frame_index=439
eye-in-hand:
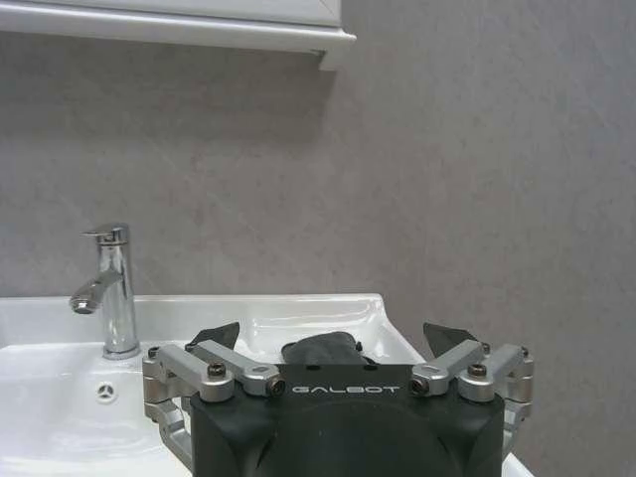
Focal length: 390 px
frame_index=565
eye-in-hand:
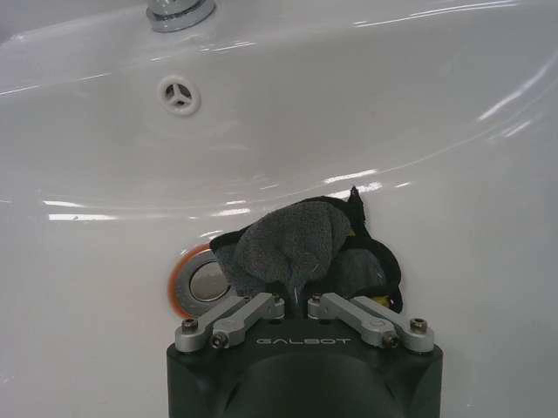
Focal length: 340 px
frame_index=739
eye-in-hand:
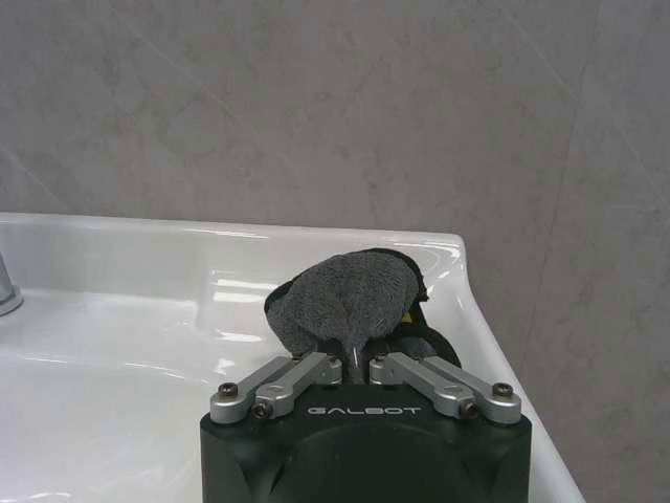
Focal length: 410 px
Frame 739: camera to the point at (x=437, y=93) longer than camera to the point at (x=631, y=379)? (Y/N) N.
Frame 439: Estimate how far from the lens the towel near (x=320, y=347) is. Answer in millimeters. Approximately 507 millimeters.
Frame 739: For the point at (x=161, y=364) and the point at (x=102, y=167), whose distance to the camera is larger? The point at (x=102, y=167), I'd say.
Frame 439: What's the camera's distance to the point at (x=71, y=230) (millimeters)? I'd estimate 598 millimeters.
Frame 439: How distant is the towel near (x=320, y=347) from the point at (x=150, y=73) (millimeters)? Around 475 millimeters, point to point.
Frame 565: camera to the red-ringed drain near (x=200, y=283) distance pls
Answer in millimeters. Approximately 263 millimeters.
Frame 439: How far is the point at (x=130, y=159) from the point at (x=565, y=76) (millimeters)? Looks like 743 millimeters.
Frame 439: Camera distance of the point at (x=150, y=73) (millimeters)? It's roughly 582 millimeters from the lens.
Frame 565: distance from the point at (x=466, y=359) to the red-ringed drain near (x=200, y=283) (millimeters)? Just about 186 millimeters.
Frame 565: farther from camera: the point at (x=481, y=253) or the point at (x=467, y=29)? The farther one is the point at (x=481, y=253).
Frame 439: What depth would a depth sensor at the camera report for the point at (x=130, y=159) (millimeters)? About 595 millimeters.
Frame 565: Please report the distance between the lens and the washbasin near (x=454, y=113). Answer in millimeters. Depth: 231 millimeters.
